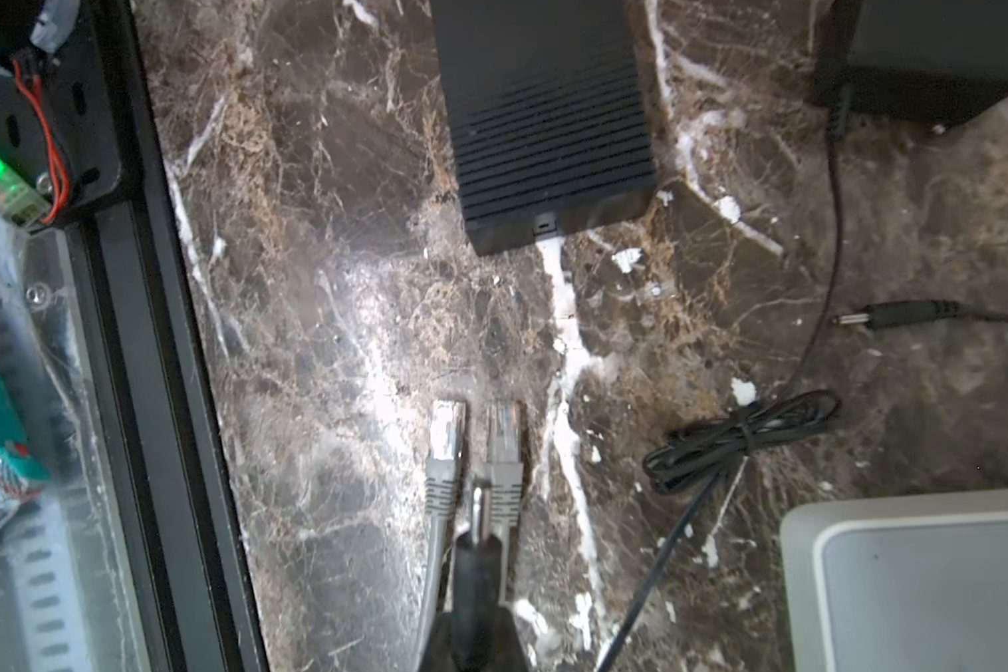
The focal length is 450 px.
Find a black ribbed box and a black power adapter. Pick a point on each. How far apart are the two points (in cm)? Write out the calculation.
Black ribbed box: at (550, 140), depth: about 15.2 cm
Black power adapter: at (932, 51), depth: about 13.2 cm
Gap in the image plane: about 11.0 cm
Depth gap = 15.2 - 13.2 = 2.0 cm
Straight-line distance = sqrt(gap in the image plane^2 + depth gap^2) = sqrt(11.0^2 + 2.0^2) = 11.2 cm
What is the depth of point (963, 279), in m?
0.151
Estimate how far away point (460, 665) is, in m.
0.074
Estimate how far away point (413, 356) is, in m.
0.188
